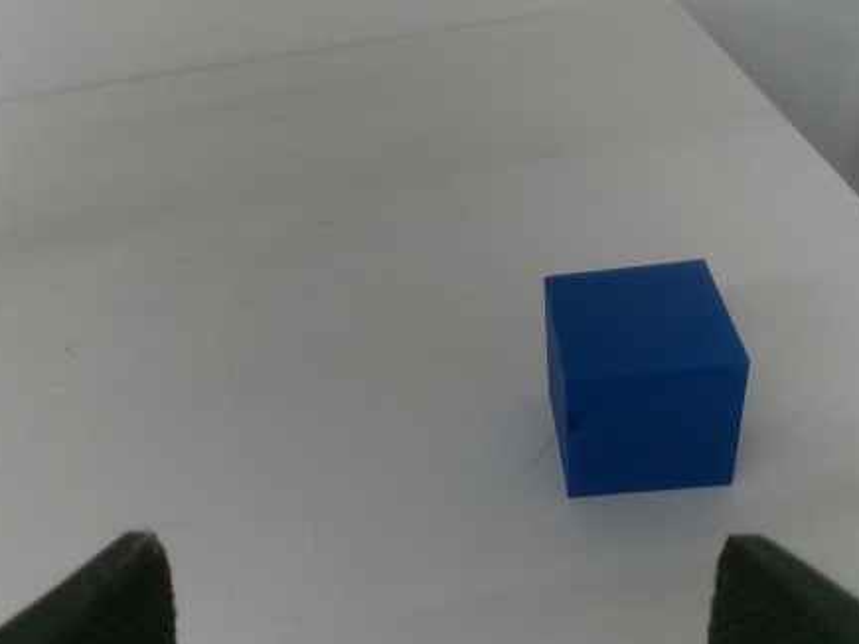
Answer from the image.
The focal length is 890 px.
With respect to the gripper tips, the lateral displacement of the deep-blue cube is 6 centimetres right.
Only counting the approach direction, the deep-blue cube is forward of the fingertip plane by 13 centimetres.
